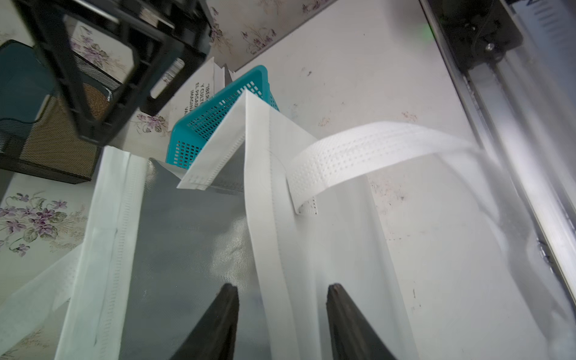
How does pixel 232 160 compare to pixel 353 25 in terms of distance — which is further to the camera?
pixel 353 25

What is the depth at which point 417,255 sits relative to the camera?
292 millimetres

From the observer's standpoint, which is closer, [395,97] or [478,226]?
[478,226]

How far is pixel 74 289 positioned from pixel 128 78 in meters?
0.141

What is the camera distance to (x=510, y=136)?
0.903 ft

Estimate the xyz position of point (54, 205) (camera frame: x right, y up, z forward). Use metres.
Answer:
(-0.525, -0.054, 0.445)

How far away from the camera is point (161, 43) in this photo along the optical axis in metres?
0.092

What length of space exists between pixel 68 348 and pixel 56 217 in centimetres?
49.5

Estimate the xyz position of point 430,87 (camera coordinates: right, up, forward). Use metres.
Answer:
(0.238, 0.144, 0.343)

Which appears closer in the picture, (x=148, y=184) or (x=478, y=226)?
(x=148, y=184)

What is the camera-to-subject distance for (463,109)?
1.030 ft

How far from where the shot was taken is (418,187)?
0.315 metres

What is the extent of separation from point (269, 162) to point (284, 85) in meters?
0.472

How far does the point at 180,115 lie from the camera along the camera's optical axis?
633mm

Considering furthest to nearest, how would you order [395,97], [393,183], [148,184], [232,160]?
[395,97] → [393,183] → [148,184] → [232,160]

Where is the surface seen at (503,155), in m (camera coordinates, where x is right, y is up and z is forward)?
(0.283, 0.030, 0.273)

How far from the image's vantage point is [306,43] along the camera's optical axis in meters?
0.531

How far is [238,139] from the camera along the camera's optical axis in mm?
146

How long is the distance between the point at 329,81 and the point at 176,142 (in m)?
0.445

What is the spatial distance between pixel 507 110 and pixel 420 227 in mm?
188

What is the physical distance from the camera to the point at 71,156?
1.348 feet

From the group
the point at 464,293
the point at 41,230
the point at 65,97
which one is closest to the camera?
the point at 65,97

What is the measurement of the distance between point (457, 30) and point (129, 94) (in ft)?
1.521
